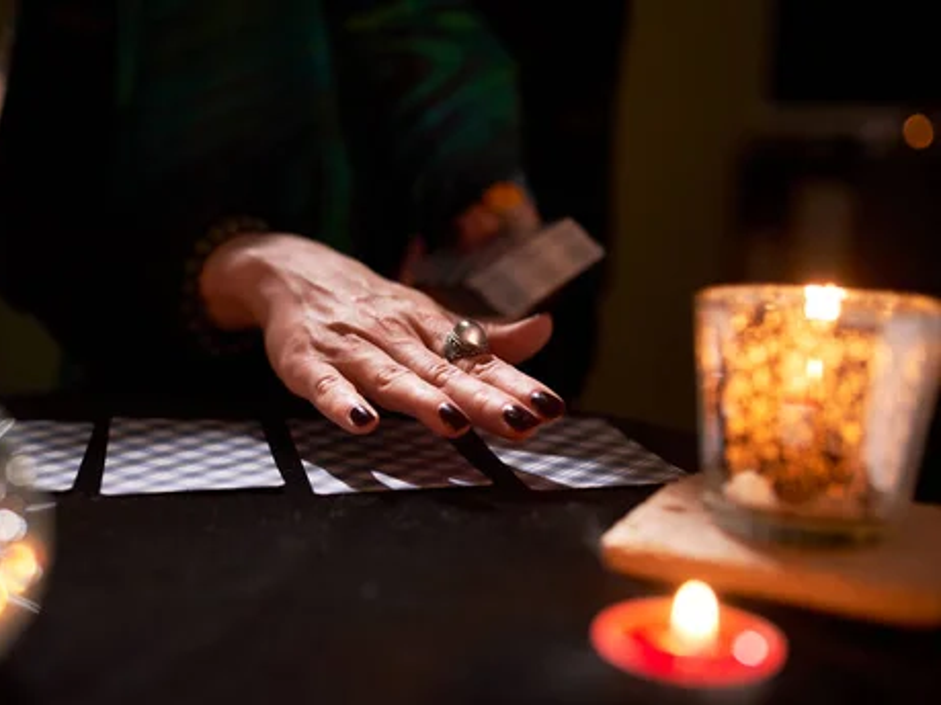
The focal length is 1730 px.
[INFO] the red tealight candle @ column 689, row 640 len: 4.4 centimeters.
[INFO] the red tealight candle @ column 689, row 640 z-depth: 38.4 centimeters.
